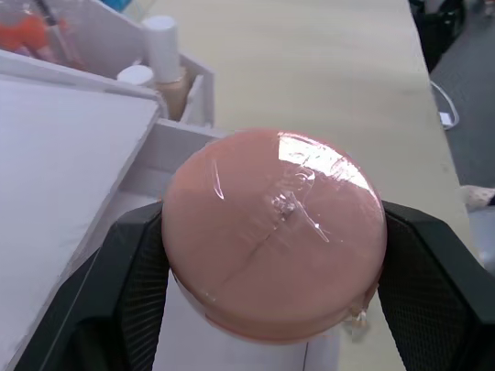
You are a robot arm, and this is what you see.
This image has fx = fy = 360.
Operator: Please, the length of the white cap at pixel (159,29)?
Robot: Around 4.9 cm long.
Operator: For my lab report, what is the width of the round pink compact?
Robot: It measures about 5.3 cm.
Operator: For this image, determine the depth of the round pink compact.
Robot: I'd say 8.6 cm.
